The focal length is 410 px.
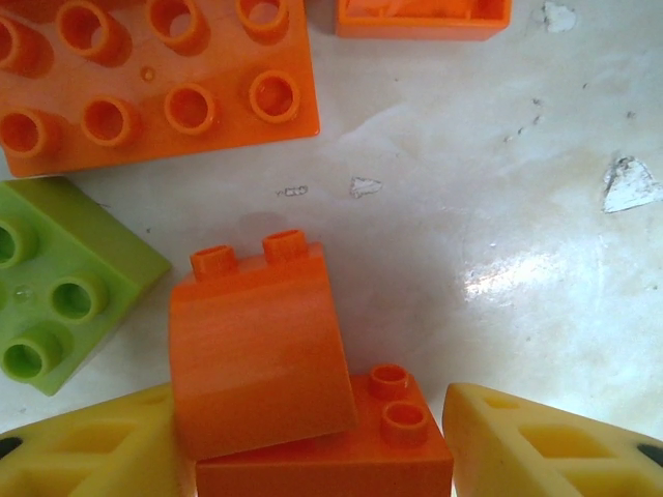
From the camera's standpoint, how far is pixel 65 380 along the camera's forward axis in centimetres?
8.2

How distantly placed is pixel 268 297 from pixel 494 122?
0.064m

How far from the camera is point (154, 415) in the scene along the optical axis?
0.072 meters

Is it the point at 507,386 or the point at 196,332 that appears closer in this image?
the point at 196,332

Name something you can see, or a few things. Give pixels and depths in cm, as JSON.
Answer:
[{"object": "orange sloped brick", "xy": [260, 343], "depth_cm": 7.3}]

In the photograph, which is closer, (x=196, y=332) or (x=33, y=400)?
(x=196, y=332)

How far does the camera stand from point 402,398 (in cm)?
8.9

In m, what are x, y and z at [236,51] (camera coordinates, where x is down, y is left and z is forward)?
(-0.038, 0.017, 0.077)

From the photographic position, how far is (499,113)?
9.1 cm

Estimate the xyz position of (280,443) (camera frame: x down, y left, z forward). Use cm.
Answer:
(3.5, 0.8, 7.3)

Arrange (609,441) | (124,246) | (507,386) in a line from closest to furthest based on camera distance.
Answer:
(609,441) → (124,246) → (507,386)

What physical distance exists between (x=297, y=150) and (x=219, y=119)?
0.78 inches

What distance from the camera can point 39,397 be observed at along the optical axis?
10.3 centimetres

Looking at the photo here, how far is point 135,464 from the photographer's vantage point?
0.060 meters

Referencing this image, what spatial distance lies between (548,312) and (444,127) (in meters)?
0.054

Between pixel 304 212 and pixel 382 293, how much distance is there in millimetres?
28

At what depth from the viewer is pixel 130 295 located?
0.079 metres

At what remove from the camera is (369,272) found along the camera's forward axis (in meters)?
0.099
